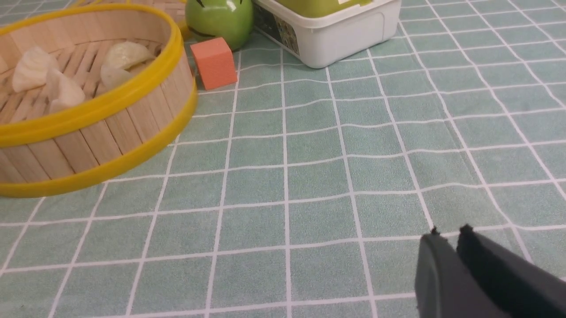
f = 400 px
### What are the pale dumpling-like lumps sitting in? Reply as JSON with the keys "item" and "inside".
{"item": "pale dumpling-like lumps", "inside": "round basket"}

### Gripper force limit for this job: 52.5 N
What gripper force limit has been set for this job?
The gripper force limit is set to 52.5 N.

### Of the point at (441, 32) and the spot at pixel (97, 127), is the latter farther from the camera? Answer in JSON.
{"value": false}

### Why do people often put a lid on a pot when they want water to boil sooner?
A lid traps heat and steam, so the water warms up faster.

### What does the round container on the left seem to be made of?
Wood or bamboo

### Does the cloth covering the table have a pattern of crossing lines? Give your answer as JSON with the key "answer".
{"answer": "yes"}

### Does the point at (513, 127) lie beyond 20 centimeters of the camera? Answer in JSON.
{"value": true}

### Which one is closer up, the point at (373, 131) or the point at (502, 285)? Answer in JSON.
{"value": "point at (502, 285)"}

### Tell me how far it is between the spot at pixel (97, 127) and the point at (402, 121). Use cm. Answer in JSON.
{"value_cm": 24.5}

